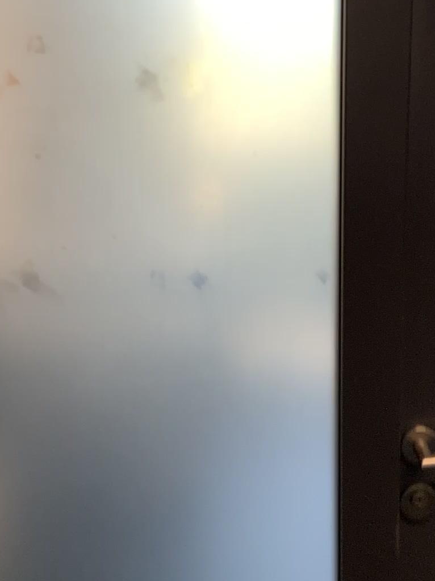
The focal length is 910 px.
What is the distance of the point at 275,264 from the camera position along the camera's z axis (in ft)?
3.87

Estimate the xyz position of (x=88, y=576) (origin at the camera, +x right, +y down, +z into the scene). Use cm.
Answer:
(-18, 41, 131)

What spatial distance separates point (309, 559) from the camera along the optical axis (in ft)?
4.31

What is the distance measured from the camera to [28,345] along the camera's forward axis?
1217mm

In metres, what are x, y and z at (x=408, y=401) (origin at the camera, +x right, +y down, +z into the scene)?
(0.25, 0.15, 1.20)

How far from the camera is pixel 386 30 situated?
106 cm

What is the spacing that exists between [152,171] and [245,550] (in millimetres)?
558

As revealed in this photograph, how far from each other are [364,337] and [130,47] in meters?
0.47

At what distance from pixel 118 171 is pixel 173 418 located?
34 cm

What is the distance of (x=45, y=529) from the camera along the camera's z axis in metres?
1.29

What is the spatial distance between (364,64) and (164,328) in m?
0.42

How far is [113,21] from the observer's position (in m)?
1.10

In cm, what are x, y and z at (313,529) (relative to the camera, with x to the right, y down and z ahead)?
(14, 34, 130)

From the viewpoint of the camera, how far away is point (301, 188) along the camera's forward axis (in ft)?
3.77

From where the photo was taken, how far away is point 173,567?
4.32ft

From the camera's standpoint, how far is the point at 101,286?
3.91ft
